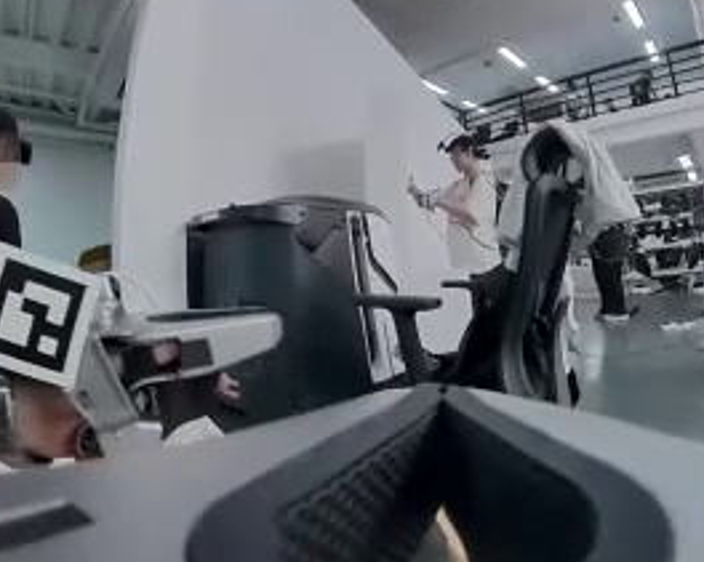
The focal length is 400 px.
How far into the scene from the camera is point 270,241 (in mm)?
1318

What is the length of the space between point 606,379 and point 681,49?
4802mm

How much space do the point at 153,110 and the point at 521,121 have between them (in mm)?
6320

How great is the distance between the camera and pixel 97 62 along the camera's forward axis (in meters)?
2.69

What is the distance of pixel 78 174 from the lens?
3889 mm

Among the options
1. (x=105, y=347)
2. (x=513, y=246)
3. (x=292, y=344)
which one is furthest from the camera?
(x=292, y=344)

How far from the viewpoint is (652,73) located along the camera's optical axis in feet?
13.26

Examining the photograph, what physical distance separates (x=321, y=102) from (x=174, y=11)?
1570 mm

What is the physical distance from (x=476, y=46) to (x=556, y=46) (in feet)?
5.17

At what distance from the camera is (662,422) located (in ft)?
4.88

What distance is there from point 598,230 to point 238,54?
2.42 meters

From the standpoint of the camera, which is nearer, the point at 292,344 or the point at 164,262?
the point at 292,344

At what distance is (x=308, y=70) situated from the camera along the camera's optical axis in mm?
2769

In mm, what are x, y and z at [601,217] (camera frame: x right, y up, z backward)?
(635, 146, -891)

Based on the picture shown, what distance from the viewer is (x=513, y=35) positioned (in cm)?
598.8

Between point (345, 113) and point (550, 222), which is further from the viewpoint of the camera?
point (345, 113)

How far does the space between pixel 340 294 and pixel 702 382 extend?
80.54 inches

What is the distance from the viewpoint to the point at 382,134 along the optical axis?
2.30 meters

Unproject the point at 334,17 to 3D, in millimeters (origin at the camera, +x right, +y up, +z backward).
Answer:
(-233, 2194, -2953)

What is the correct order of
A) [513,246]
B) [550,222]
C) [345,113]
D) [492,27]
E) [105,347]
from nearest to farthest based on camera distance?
1. [105,347]
2. [550,222]
3. [513,246]
4. [345,113]
5. [492,27]

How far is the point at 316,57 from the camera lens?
2809 millimetres

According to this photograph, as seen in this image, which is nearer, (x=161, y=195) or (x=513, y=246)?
(x=513, y=246)

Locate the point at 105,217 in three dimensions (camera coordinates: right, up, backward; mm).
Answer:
(-2626, 571, -4071)
